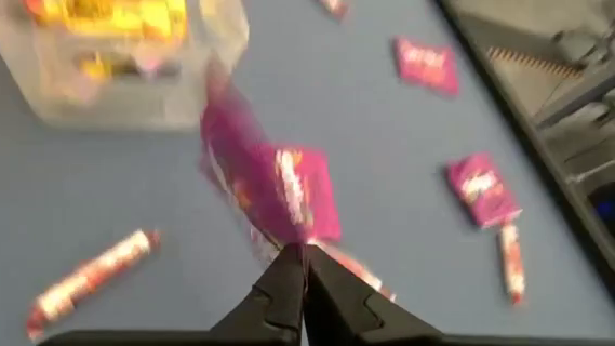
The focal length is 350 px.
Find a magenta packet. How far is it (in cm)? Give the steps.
Position in the image: (477, 182)
Endpoints: (463, 159), (501, 222)
Size in pixels = √((501 - 463)² + (222 - 159)²) = 74 px
Actual size ≈ 7.2 cm
Depth = focal length × actual size / size in pixels = 350 × 7.2 / 74 = 34.1 cm
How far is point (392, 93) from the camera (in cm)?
38.1
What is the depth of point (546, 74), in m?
2.646
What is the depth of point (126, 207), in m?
0.224
